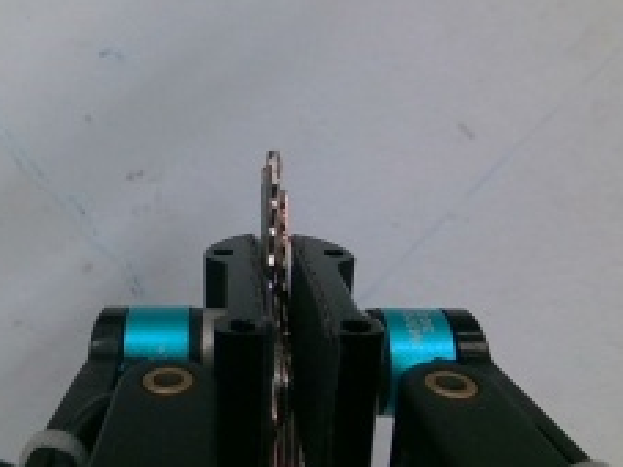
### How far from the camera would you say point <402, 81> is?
approx. 16.6 centimetres

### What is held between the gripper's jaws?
Thin, shiny metal pieces with notched edges

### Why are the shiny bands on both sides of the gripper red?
They aren't red; the shiny bands on both sides are bright blue.

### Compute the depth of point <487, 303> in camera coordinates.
approx. 15.5 centimetres

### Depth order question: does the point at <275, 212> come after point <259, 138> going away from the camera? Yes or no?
no

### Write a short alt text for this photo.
Robot gripper above a pale, marked surface

